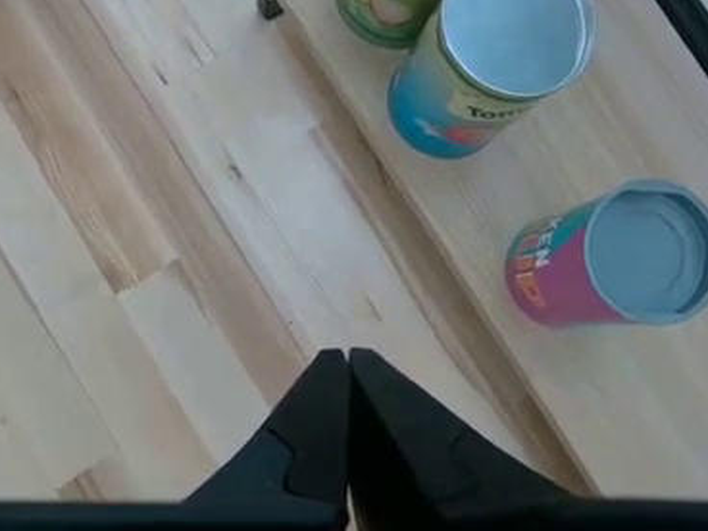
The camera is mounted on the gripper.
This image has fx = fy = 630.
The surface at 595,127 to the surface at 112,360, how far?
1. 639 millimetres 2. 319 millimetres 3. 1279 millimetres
2

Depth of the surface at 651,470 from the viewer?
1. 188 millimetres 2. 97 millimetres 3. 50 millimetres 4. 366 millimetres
4

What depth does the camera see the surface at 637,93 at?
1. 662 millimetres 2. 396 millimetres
2

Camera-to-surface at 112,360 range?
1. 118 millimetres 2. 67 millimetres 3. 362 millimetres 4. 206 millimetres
3

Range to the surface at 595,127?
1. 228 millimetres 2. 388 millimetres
2

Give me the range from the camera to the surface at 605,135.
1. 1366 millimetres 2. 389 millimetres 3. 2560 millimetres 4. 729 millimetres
2

